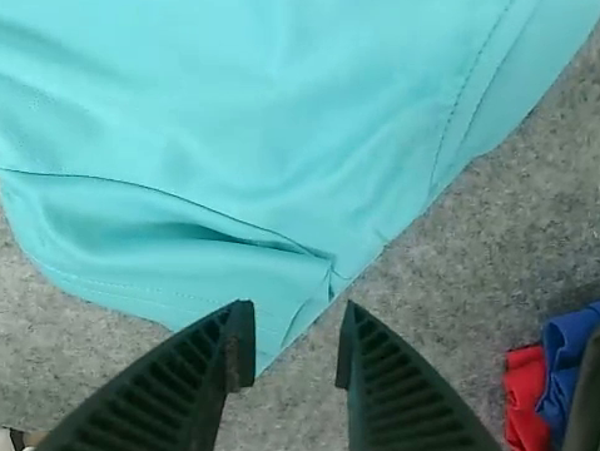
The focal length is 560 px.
what is distance of pixel (579, 119) to the camera
A: 110 millimetres B: 222 millimetres
Answer: B
Please tell me the depth of the teal shirt located at (191, 77) as seen from the camera.
A: 68 millimetres B: 119 millimetres C: 209 millimetres
Answer: C
Find the depth of pixel (485, 416).
A: 183 millimetres B: 272 millimetres
Answer: B
Distance of pixel (382, 43) from the lens?
A: 208 millimetres B: 102 millimetres C: 425 millimetres D: 50 millimetres
Answer: A
How far back from the lens is pixel (228, 327)?
A: 72 millimetres B: 326 millimetres C: 197 millimetres D: 119 millimetres
Answer: D
Which is closer: pixel (21, 73), pixel (430, 285)?
A: pixel (430, 285) B: pixel (21, 73)
Answer: B
How far from the camera would you say pixel (277, 67) is?
A: 316 millimetres B: 139 millimetres C: 209 millimetres D: 477 millimetres
Answer: C
